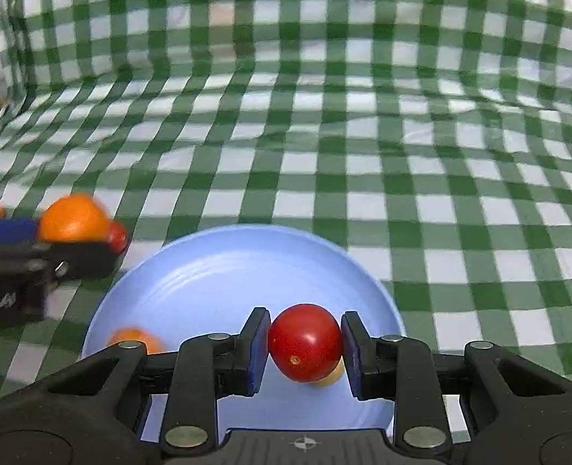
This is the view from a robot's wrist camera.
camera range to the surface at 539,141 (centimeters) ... 40.8
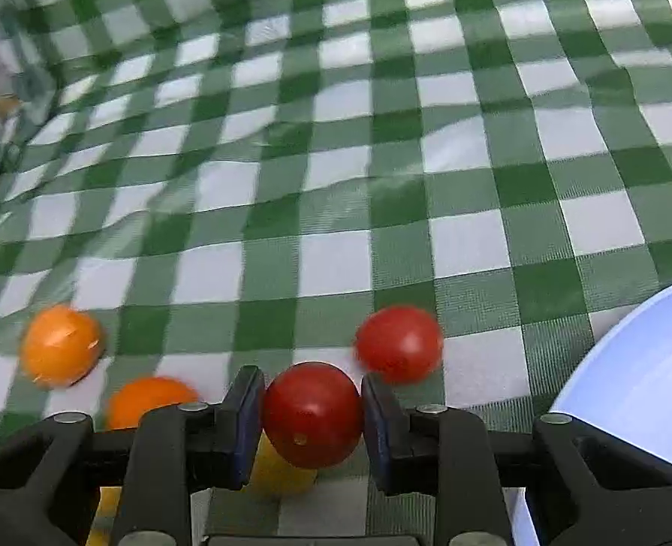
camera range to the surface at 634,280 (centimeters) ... 21.0
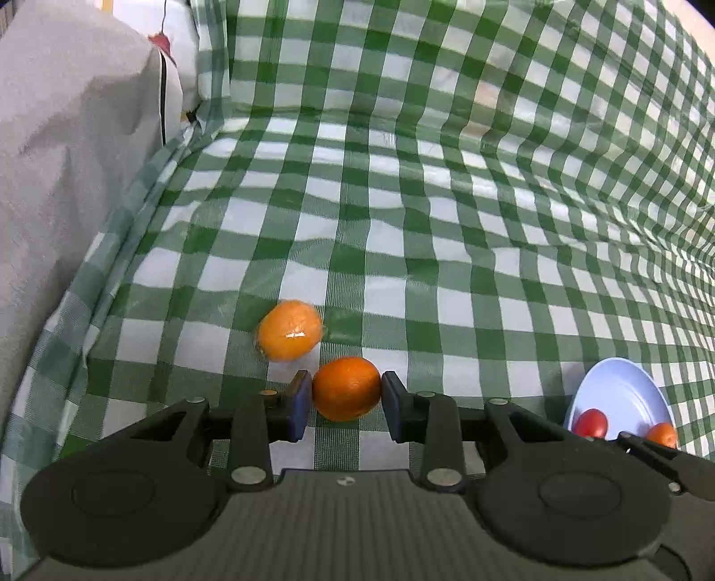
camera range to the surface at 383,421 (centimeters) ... 20.5
